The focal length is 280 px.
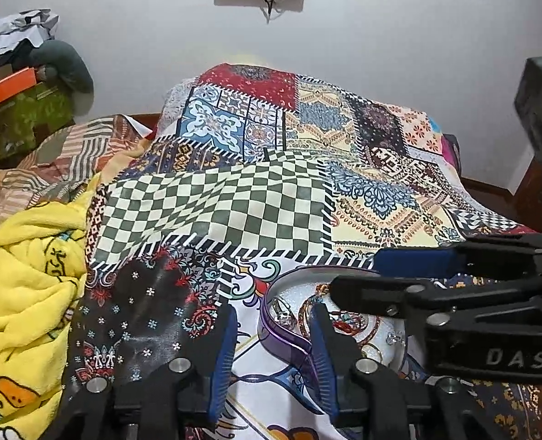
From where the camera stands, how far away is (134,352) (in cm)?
16.6

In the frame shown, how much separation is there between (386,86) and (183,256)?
1514 millimetres

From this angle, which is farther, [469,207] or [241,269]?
[469,207]

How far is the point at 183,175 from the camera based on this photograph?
32.2 centimetres

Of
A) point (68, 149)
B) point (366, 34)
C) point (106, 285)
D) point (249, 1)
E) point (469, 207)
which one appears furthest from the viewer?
point (366, 34)

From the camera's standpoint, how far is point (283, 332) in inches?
6.06

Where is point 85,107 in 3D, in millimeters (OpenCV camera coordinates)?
(-1082, -681, 1297)

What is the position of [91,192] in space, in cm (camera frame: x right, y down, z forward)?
(-30.9, -5.2, 41.5)

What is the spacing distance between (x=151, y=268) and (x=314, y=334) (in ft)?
0.501

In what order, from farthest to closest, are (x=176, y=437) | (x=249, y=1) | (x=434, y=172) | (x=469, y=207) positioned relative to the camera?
1. (x=249, y=1)
2. (x=434, y=172)
3. (x=469, y=207)
4. (x=176, y=437)

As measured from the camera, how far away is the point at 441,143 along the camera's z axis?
711 mm

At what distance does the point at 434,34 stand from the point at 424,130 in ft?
3.120

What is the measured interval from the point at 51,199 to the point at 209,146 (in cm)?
41.8

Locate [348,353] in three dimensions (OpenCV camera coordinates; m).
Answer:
(0.025, 0.043, 0.082)

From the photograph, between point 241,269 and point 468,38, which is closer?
point 241,269

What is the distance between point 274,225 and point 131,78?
57.41 inches

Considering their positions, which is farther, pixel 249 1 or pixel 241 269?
pixel 249 1

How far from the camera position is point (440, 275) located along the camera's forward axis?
0.452 feet

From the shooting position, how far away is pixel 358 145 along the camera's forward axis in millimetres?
594

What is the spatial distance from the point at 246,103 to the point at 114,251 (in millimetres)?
449

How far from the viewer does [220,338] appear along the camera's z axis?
0.307 feet

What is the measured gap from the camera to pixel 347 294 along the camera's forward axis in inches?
5.18

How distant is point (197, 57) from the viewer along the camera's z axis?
3.985ft
